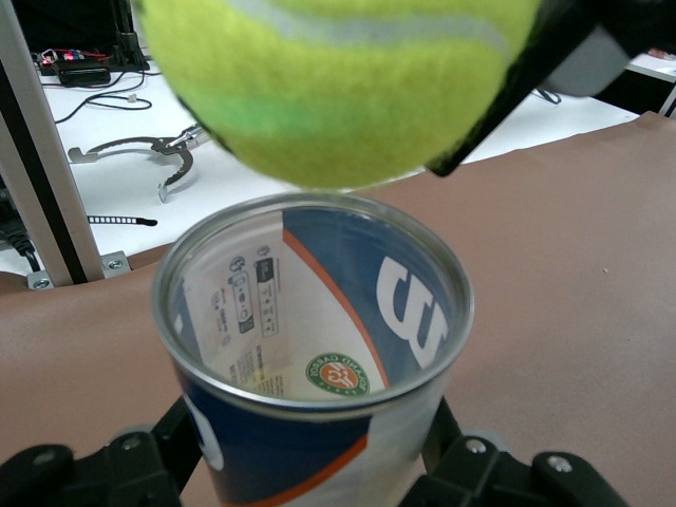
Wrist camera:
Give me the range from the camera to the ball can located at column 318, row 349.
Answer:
171 millimetres
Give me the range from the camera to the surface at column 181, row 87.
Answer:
94 millimetres
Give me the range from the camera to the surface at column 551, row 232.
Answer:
516 millimetres
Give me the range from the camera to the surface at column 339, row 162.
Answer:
100 millimetres
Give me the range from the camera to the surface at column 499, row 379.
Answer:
337 millimetres
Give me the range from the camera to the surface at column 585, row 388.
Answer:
338 millimetres
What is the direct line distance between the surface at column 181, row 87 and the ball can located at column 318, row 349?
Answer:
113 millimetres
